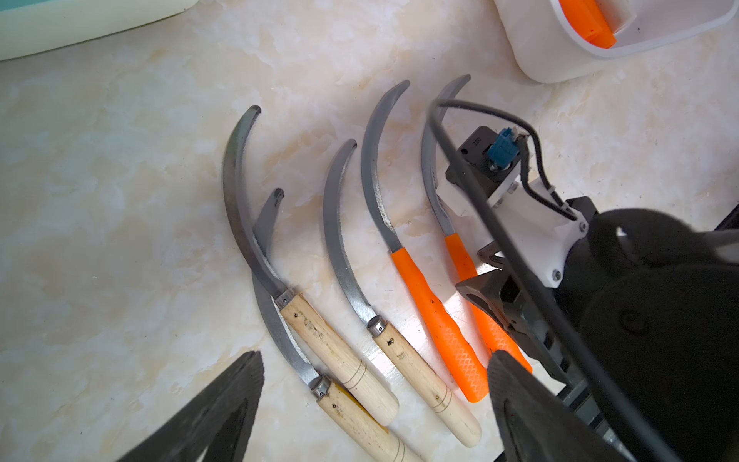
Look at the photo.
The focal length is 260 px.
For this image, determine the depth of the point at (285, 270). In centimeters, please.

22.8 centimeters

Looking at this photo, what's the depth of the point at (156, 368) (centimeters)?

20.3 centimeters

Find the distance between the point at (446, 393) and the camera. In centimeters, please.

22.6 centimeters

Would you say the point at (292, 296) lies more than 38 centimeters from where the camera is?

Nope

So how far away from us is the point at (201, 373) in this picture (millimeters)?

209 millimeters

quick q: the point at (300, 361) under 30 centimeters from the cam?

Yep

